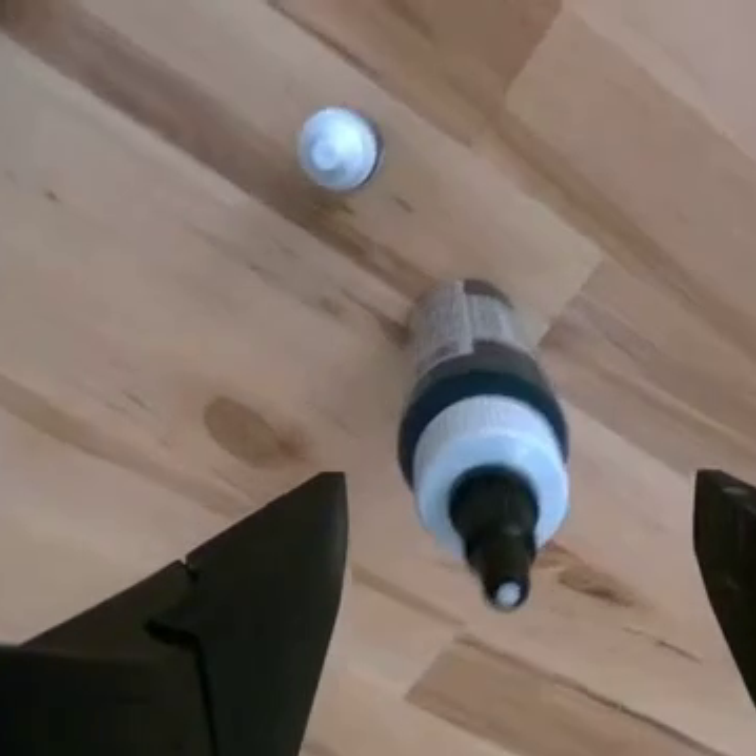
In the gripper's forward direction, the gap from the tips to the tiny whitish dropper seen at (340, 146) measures 57 millimeters.
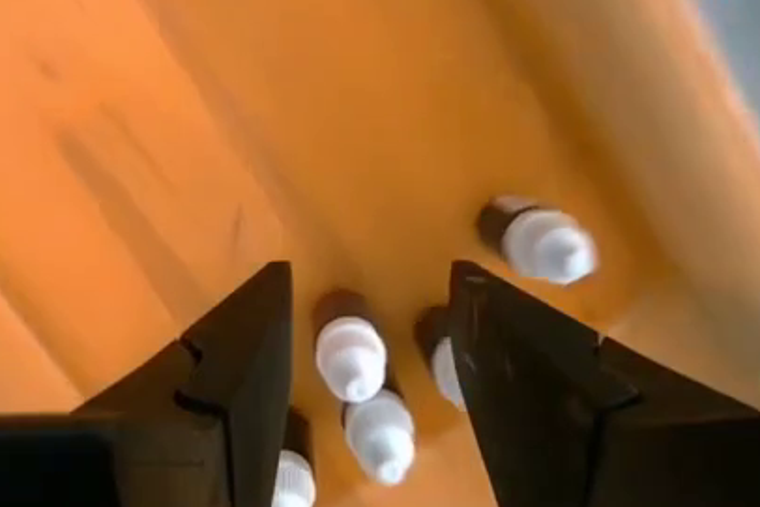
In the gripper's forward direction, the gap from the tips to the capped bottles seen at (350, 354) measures 28 millimeters.
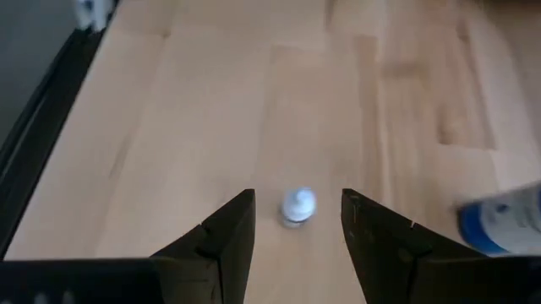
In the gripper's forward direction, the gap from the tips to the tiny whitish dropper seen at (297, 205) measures 23 millimeters.
